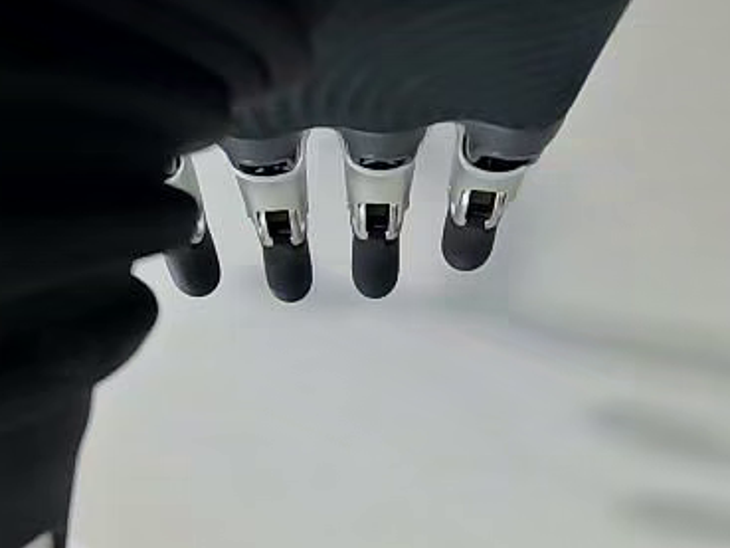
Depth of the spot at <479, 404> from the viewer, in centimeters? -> 47.1 cm
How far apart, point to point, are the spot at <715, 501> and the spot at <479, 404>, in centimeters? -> 17.4 cm
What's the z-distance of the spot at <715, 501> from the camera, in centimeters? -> 43.5 cm
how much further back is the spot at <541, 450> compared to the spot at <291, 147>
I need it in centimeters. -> 28.7 cm
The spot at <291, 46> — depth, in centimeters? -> 6.8 cm
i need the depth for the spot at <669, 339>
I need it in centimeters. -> 41.4 cm
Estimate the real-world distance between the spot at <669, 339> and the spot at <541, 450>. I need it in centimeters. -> 12.4 cm
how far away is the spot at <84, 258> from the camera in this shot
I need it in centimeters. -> 6.0 cm
